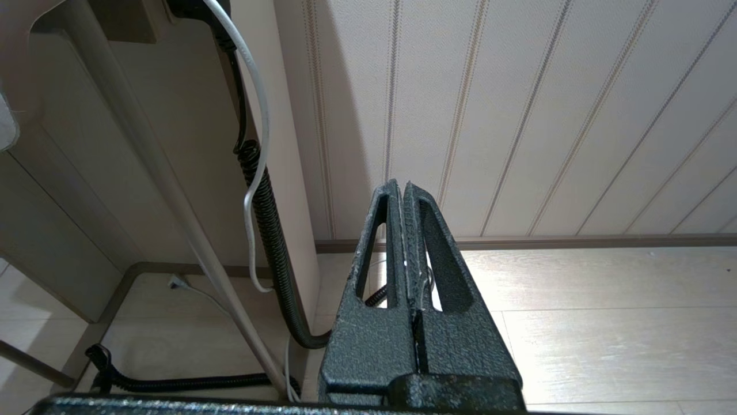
From where the picture was taken, point x=60, y=261 is about 0.855 meters away.
Measured point to point, point x=685, y=303 and point x=503, y=110 are 0.756 meters apart.
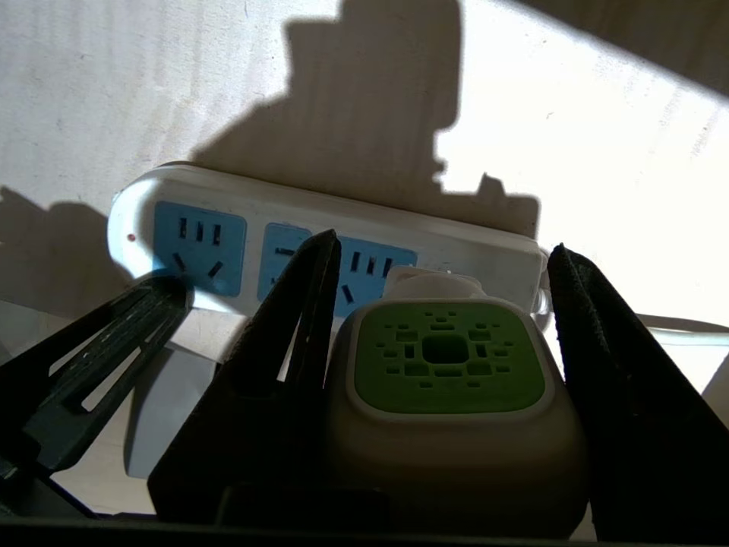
From where the picture was taken, point x=59, y=137 is about 0.207 meters away.
Measured point to point, point x=263, y=216 and point x=620, y=129 are 0.151 meters apart.
